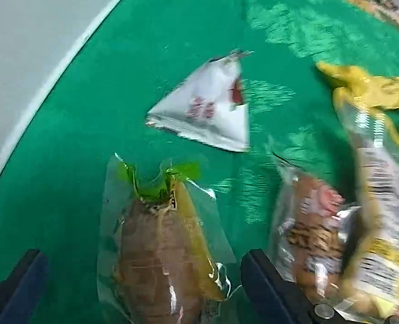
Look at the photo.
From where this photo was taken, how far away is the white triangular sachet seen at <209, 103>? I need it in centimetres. 14.4 centimetres
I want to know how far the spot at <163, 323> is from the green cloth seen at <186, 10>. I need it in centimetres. 24.8 centimetres
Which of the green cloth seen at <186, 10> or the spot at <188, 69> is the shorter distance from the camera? The spot at <188, 69>
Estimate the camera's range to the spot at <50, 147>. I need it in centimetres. 14.0 centimetres
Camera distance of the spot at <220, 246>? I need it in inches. 5.2 inches
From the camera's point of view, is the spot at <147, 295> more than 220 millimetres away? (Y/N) N
